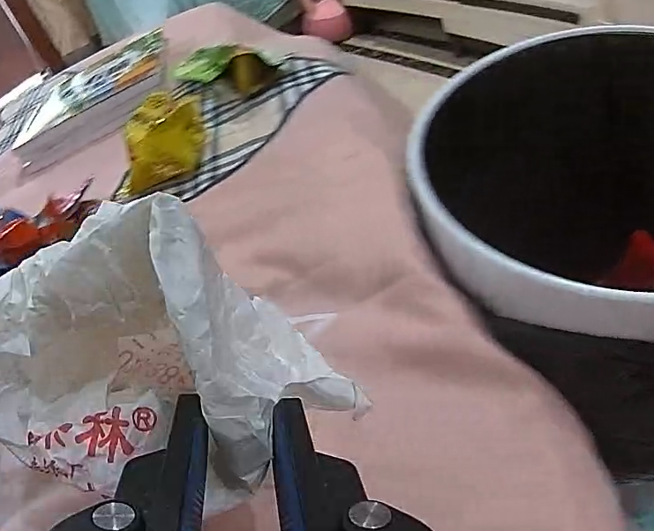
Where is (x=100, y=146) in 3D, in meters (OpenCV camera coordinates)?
(-0.196, -0.106, 0.439)

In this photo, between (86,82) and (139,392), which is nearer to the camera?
(139,392)

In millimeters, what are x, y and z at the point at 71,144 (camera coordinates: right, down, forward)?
(-230, -113, 451)

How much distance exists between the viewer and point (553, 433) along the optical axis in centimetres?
15.5

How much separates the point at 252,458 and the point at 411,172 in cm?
14.4

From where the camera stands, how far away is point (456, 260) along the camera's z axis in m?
0.192

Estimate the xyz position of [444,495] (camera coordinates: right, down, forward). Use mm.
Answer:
(37, 68, 150)

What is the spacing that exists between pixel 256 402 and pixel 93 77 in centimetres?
53.2

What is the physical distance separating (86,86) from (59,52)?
84.00 inches

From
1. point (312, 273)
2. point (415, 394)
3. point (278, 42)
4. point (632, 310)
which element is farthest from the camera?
point (278, 42)

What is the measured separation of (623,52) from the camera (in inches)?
10.24

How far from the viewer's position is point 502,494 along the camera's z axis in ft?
0.475

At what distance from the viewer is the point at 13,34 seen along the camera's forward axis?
315.1 cm

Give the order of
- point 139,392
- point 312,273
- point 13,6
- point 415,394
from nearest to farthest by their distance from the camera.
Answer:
1. point 139,392
2. point 415,394
3. point 312,273
4. point 13,6

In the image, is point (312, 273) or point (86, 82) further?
point (86, 82)

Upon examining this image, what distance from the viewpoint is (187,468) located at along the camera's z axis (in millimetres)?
87

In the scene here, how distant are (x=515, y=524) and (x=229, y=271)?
17.1cm

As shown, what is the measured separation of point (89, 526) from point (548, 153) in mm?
302

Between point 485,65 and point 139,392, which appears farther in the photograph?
point 485,65

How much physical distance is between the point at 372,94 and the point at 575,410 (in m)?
0.262

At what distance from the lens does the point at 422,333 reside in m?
0.188

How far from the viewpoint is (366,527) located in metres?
0.077

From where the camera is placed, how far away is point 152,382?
0.393 feet
